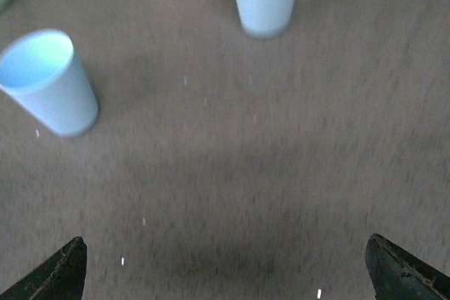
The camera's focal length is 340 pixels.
Q1. Say right or left: where is the cup at [39, 70] relative to the gripper jaws in the photo?
A1. left

Q2. Does a forward translation of 17 cm leave the gripper's fingertips short of the point level with the cup at [39, 70]?
A2. yes

